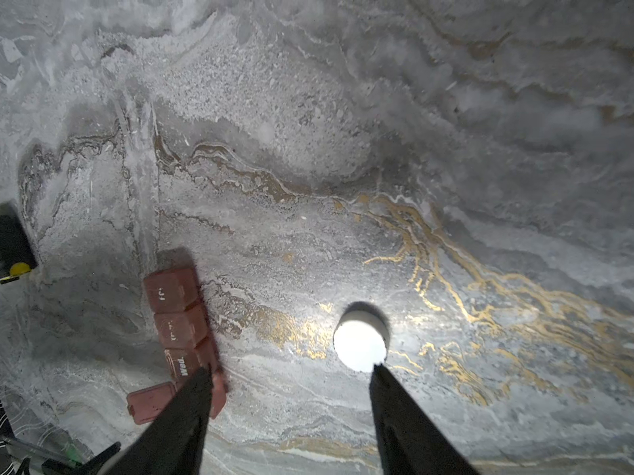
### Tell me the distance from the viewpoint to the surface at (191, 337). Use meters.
About 0.192 meters.

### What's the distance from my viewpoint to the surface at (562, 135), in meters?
0.118 meters or so.

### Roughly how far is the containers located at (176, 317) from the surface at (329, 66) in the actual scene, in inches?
I get 7.4 inches.

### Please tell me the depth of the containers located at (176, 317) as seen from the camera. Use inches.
7.6 inches from the camera.

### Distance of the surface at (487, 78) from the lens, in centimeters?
I'd say 12.1 centimeters.

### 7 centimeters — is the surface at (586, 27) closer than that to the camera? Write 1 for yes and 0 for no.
0

